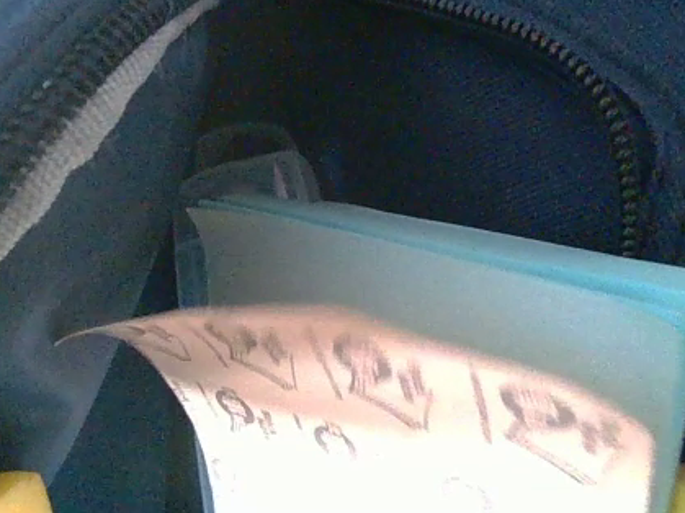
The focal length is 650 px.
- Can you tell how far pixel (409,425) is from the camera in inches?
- Seen from the camera, pixel (409,425) lies at a depth of 3.3 inches.
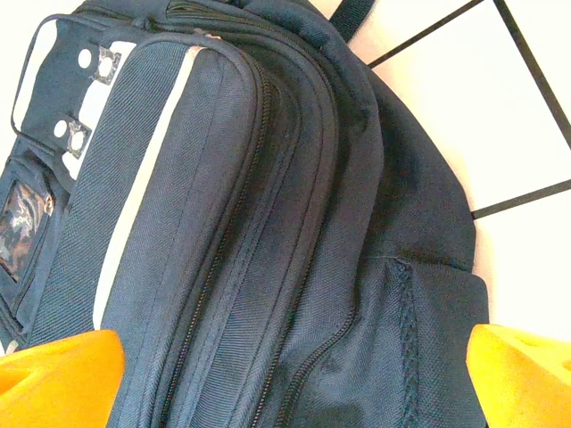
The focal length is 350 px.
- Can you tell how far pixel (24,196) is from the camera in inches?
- Seen from the camera, pixel (24,196) lies at a depth of 12.5 inches.
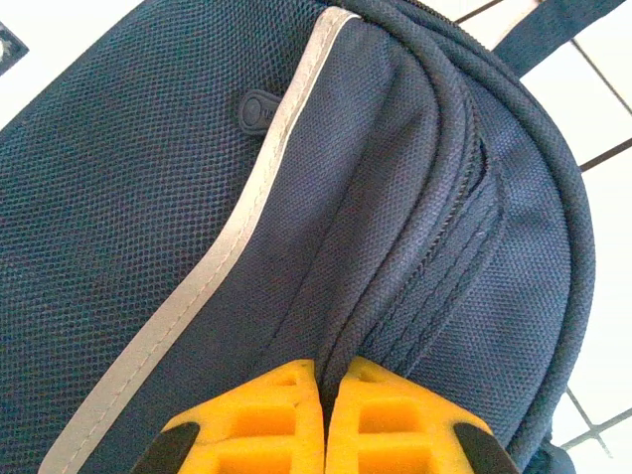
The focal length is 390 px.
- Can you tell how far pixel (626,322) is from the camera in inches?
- Seen from the camera, pixel (626,322) lies at a depth of 6.8 inches.
